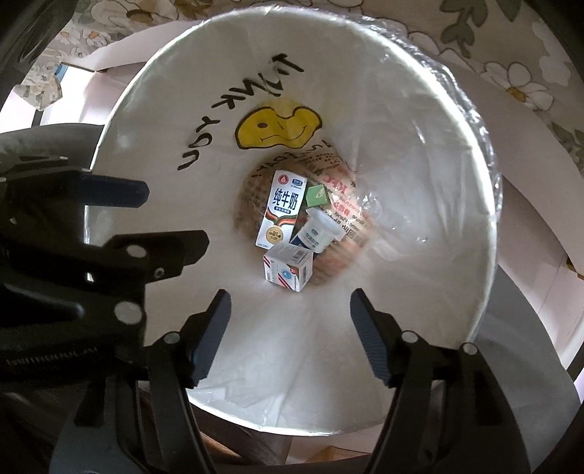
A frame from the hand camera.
### In a per-half count of items, which half's total, left or right, does the white waste bin seen at x=120, y=120 not add to? Format: JSON
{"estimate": "right"}

### To put the white waste bin seen at x=120, y=120 at the image centre by turning the camera, should the camera turn left or right? Format: JSON
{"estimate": "left"}

